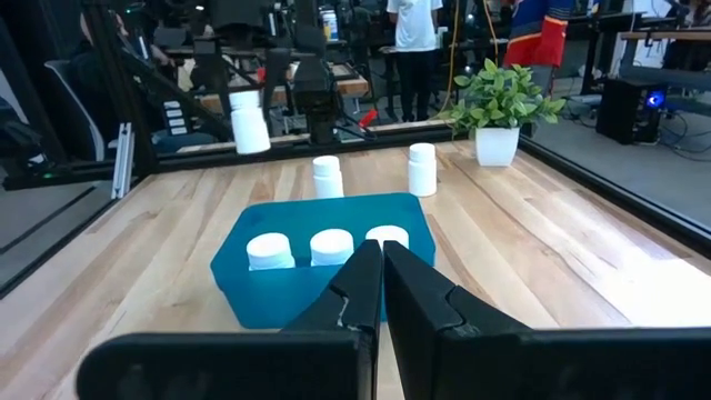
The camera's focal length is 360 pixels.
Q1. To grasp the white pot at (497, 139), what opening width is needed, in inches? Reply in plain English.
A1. Something like 2.5 in.

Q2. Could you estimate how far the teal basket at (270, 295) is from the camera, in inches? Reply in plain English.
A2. Around 11.5 in.

